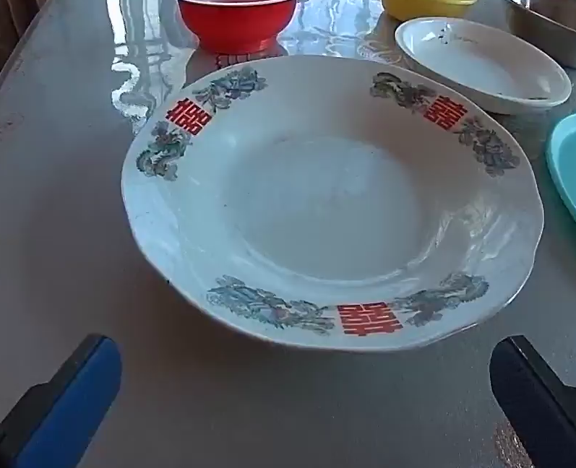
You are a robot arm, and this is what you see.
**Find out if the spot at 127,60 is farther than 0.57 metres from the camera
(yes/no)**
No.

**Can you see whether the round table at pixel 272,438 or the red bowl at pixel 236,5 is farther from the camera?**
The red bowl.

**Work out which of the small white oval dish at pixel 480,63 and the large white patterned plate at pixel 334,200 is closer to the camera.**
The large white patterned plate.

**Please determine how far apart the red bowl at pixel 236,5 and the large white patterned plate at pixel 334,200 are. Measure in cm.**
About 17.8 centimetres.

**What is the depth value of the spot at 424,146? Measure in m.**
About 0.234 metres.

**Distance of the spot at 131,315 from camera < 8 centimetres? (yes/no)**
No.

